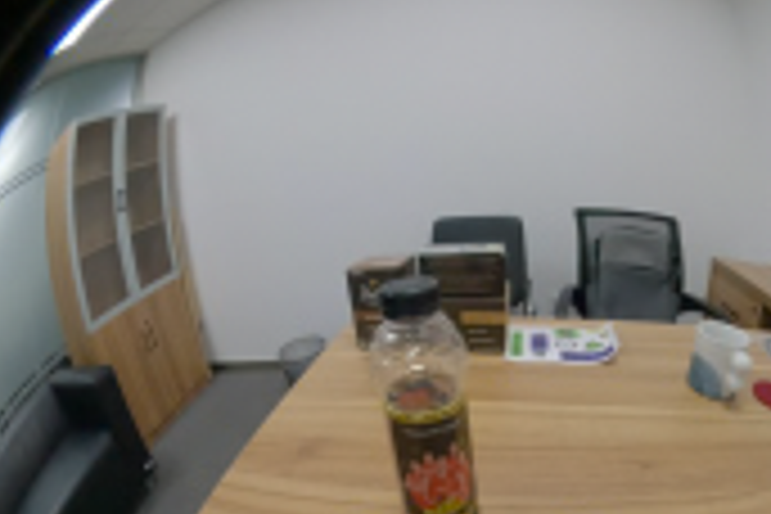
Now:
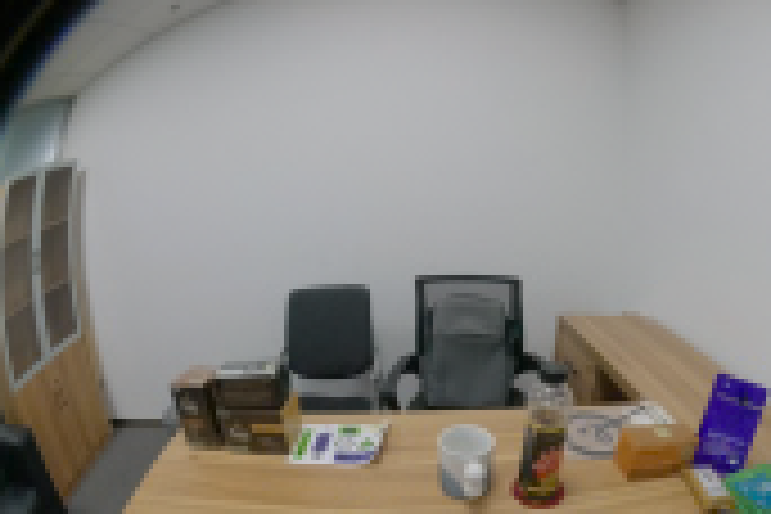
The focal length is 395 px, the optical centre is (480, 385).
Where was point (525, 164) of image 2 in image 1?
[666, 111]
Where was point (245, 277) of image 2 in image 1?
[378, 209]
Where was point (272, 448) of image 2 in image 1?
[485, 344]
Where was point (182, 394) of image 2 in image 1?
[364, 279]
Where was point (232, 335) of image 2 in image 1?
hidden
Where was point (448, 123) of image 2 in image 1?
[589, 66]
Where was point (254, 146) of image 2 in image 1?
[383, 80]
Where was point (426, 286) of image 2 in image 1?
[586, 218]
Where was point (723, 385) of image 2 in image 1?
out of view
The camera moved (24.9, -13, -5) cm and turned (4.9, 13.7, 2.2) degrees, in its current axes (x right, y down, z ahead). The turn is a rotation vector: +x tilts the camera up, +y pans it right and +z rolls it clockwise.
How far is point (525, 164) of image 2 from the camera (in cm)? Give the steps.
In image 1: (666, 111)
Lens distortion: too large to triangulate
Depth by eye ≈ 163.3 cm
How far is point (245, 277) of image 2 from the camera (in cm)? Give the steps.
In image 1: (378, 209)
Lens distortion: too large to triangulate
Depth by eye ≈ 163.5 cm
